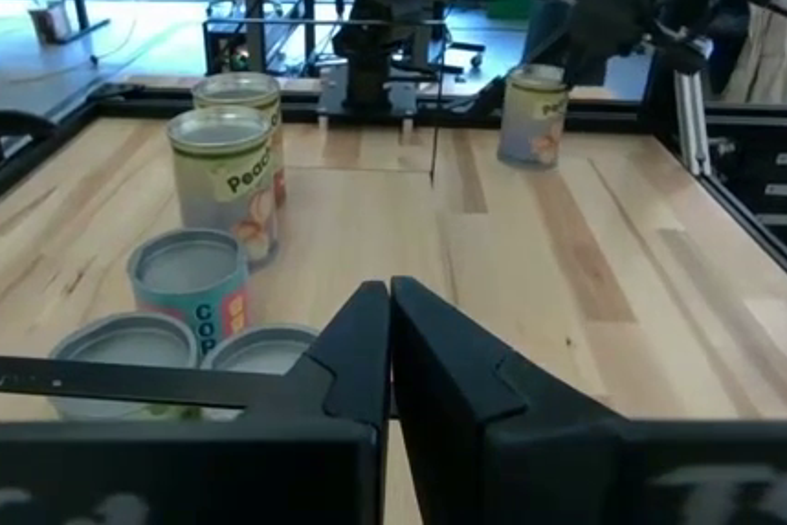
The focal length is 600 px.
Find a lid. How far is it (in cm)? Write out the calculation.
Position in the image: (191, 257)
Edges: (129, 261), (244, 261)
Size in the image = 244 - 129 = 115 px
Actual size ~ 6.2 cm
Distance = focal length * actual size / size in the image = 600 * 6.2 / 115 = 32.3 cm
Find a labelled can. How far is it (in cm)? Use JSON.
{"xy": [248, 90], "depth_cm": 45.1}
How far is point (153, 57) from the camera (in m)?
3.616
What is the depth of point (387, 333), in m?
0.082
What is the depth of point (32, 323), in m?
0.432
